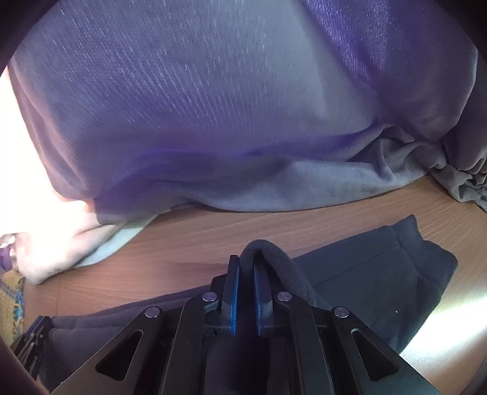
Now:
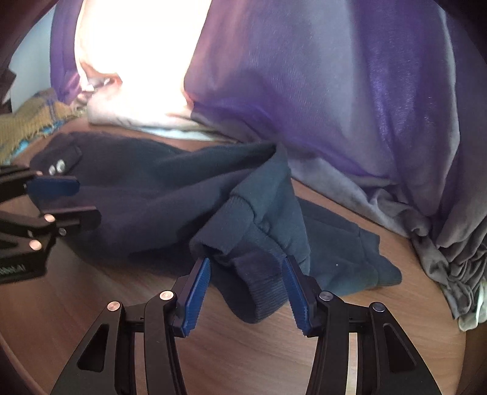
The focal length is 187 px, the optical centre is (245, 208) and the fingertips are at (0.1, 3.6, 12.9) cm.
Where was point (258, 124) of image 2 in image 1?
[179, 171]
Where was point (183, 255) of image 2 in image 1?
out of view
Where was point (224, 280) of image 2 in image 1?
out of view
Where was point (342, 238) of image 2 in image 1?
[385, 266]
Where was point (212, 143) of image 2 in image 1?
[147, 234]
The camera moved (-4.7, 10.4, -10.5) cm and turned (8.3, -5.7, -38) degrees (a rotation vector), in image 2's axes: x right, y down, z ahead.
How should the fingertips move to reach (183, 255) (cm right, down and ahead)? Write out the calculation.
Match in image 1: out of view, so can't triangulate
Depth by eye ≈ 15.4 cm
Right of the camera ≈ -5.4 cm
Down from the camera ≈ 4.1 cm
From the fingertips = (right, down, depth) − fingertips = (-5.4, 4.1, 15.4) − (0.1, 3.6, 12.9) = (-5.5, 0.5, 2.5) cm
Would the fingertips close on that exact spot? no
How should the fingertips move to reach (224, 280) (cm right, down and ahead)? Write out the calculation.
Match in image 1: out of view, so can't triangulate
Depth by eye ≈ 12.8 cm
Right of the camera ≈ -1.5 cm
Down from the camera ≈ 5.3 cm
From the fingertips = (right, down, depth) − fingertips = (-1.5, 5.3, 12.8) − (0.1, 3.6, 12.9) = (-1.6, 1.7, -0.1) cm
Would the fingertips close on that exact spot? maybe
